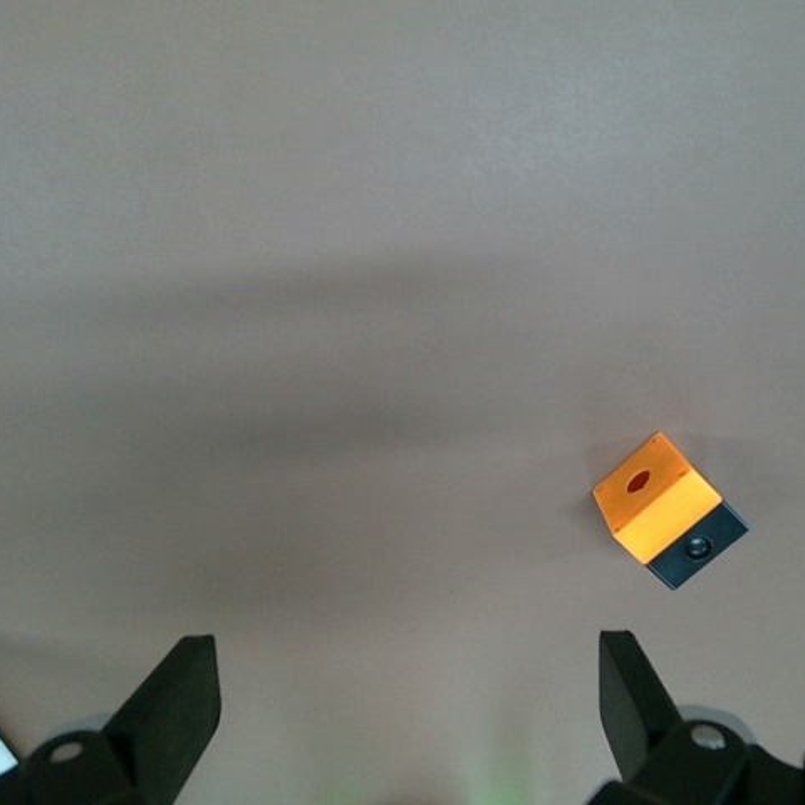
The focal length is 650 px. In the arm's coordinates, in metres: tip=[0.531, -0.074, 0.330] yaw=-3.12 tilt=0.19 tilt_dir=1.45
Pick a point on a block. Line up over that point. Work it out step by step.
Block: pixel (658, 495)
Spot straight below the gripper: (444, 352)
Offset right in the picture ~ 0.146 m
Offset up in the picture ~ -0.085 m
Picture right, in the arm's axes = (cos(yaw), sin(yaw)) = (cos(-3.12), sin(-3.12)) = (-1.000, -0.022)
Picture up, in the arm's axes = (-sin(yaw), cos(yaw)) = (0.022, -1.000)
Move = offset right * picture right + offset up * picture up = 0.146 * (-1.000, -0.022) + (-0.085) * (0.022, -1.000) = (-0.148, 0.082) m
Target = tip + move = (0.531, -0.074) + (-0.148, 0.082) = (0.383, 0.008) m
Distance to move = sqrt((-0.148)**2 + 0.082**2) = 0.169 m
Lined up before the move (within 0.02 m)? 0.169 >= 0.02, so no
